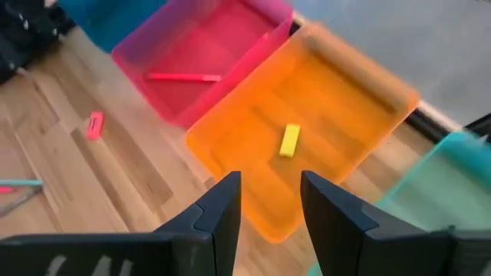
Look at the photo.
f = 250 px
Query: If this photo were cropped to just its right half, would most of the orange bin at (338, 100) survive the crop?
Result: Yes
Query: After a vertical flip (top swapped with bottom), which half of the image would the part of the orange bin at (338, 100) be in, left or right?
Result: Right
